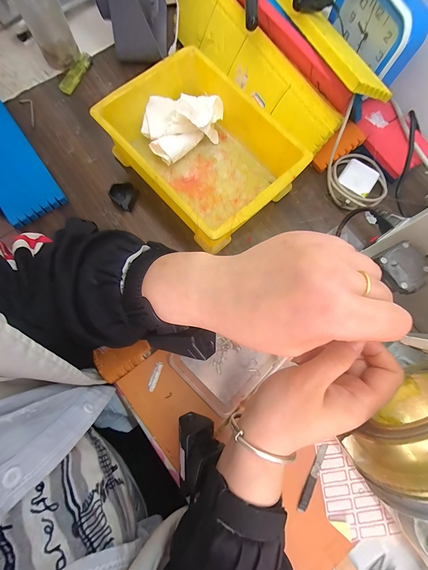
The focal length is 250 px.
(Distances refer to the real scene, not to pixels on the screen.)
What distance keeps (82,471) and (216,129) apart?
18.66 inches

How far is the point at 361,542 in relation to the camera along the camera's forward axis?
0.29m

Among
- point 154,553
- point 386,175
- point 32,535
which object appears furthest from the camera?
point 386,175

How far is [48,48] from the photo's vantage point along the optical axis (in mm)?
417

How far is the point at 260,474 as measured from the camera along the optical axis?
0.611 ft

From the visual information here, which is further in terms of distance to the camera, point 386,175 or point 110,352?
point 386,175

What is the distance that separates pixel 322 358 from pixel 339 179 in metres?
0.30

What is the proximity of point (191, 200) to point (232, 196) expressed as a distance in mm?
63

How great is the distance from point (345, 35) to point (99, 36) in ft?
1.30

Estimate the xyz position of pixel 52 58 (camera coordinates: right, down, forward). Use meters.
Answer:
(-0.272, -0.381, 0.429)

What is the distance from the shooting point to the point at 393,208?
382mm

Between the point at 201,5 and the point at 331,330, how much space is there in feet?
1.74

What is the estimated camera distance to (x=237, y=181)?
0.39m

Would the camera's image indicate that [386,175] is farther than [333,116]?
Yes

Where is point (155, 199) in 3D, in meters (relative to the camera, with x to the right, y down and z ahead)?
(-0.088, -0.129, 0.380)

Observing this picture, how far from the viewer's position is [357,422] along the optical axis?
178mm

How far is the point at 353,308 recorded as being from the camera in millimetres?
127

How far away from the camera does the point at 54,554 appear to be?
0.590ft

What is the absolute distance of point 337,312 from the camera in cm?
12.8

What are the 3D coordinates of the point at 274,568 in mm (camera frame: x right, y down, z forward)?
(46, 218, 187)

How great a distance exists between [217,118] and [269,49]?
0.11 m

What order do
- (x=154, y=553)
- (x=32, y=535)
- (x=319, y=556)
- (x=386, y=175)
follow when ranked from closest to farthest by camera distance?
1. (x=32, y=535)
2. (x=154, y=553)
3. (x=319, y=556)
4. (x=386, y=175)

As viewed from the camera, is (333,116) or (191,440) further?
(333,116)
